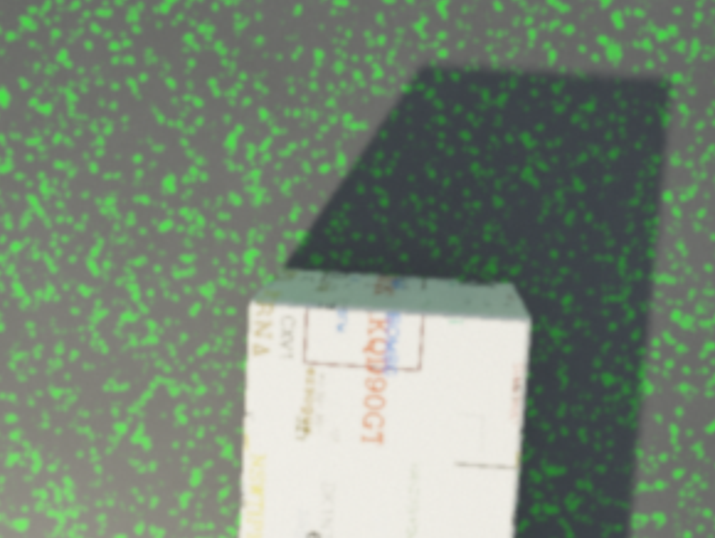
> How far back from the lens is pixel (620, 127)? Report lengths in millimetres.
Approximately 273 millimetres
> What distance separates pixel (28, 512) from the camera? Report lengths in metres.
Approximately 0.288 metres
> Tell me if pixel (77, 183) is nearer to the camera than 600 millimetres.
Yes
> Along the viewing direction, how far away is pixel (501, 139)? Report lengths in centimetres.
Approximately 27.4 centimetres
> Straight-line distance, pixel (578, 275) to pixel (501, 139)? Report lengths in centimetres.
Approximately 3.2 centimetres
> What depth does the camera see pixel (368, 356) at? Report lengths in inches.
Approximately 9.0 inches
